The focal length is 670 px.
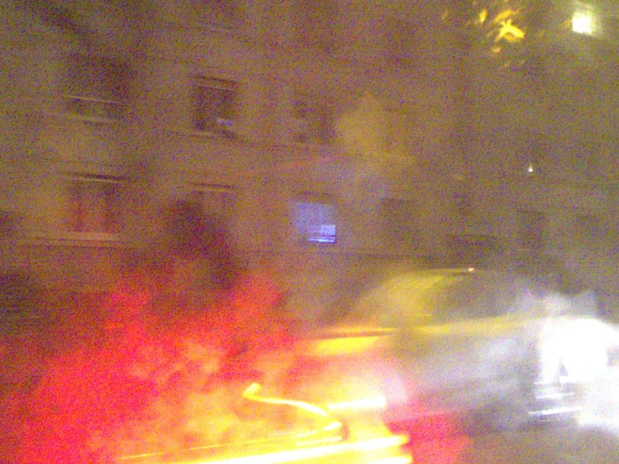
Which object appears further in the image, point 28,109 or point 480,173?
point 480,173

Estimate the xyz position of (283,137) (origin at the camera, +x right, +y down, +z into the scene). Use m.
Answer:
(-0.84, -2.79, 20.99)

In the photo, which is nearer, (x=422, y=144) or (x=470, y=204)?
(x=422, y=144)

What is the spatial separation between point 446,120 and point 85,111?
43.8ft

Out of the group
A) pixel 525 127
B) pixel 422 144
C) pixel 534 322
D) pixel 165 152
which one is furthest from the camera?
pixel 525 127

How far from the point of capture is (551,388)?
6.99 metres

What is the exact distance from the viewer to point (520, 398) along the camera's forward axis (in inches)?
268

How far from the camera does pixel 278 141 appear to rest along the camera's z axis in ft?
68.6

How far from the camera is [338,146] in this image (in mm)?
22173

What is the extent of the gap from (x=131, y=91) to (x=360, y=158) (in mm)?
13748

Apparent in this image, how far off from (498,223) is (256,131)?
1096 cm

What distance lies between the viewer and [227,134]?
1992cm

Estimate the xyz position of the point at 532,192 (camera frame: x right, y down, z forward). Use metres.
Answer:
(8.86, -1.49, 27.66)

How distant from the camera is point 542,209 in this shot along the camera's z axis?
28.0 meters

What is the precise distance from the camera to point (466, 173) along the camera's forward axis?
26.3 m

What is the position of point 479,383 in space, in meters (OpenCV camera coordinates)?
(1.60, 1.38, 6.46)

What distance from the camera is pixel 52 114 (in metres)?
17.1

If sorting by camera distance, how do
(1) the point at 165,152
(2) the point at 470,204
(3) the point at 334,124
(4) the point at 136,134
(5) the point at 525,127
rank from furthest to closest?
(5) the point at 525,127, (2) the point at 470,204, (3) the point at 334,124, (1) the point at 165,152, (4) the point at 136,134

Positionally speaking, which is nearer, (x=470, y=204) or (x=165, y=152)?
(x=165, y=152)

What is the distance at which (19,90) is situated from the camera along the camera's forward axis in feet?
54.6

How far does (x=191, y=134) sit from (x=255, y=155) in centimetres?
214

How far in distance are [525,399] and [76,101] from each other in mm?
14510

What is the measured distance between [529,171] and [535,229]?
7.58 feet
